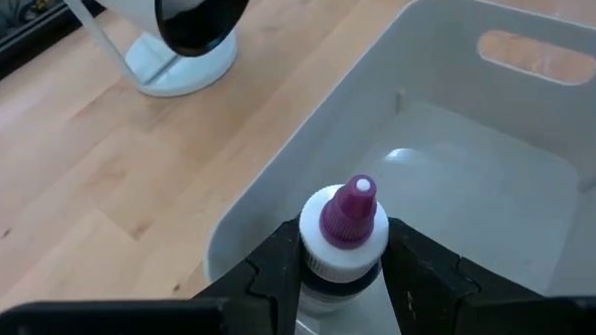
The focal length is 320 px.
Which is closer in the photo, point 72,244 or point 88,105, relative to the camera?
point 72,244

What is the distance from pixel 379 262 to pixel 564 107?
164 mm

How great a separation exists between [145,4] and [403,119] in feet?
0.58

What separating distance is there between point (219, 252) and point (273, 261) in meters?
0.05

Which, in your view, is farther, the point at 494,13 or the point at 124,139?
the point at 124,139

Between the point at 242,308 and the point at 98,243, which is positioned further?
the point at 98,243

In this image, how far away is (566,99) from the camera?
0.17 m

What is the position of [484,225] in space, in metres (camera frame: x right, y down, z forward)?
(0.110, 0.034, 0.186)

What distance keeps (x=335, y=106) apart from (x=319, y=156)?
0.087ft

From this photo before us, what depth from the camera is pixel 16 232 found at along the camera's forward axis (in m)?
0.23

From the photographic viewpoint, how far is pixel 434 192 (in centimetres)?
20.1

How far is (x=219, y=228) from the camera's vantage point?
0.387 ft

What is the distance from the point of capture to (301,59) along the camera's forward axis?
287 millimetres

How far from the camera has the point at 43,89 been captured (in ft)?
1.01

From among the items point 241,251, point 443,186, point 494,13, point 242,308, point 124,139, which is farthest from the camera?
point 124,139

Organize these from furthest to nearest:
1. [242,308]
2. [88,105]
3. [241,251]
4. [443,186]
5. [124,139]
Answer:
[88,105]
[124,139]
[443,186]
[241,251]
[242,308]

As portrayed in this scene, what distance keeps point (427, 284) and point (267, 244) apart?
4.0cm

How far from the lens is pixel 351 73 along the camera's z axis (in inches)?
6.10

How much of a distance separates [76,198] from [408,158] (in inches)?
9.38

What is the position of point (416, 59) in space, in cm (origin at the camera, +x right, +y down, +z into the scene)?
(7.5, -6.8, 20.1)

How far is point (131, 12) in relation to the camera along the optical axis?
0.619 ft

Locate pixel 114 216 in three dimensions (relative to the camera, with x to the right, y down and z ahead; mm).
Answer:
(-126, 34, 225)

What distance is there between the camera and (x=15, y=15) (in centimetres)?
207.5
